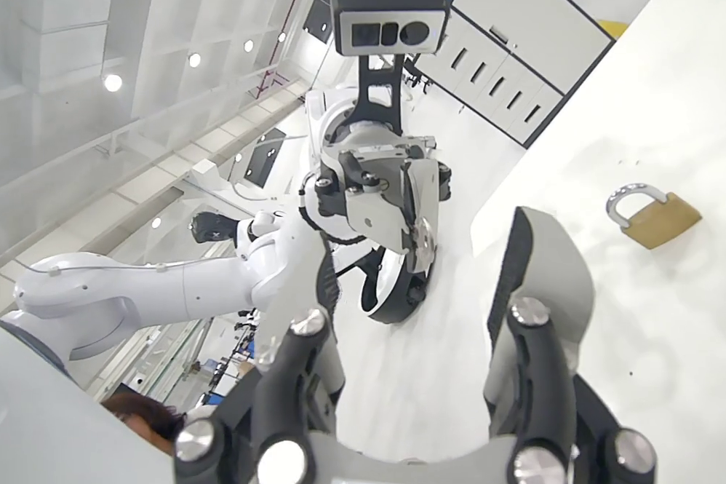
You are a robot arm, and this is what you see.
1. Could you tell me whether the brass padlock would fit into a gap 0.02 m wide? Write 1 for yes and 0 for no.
0
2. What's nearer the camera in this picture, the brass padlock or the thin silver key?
the thin silver key
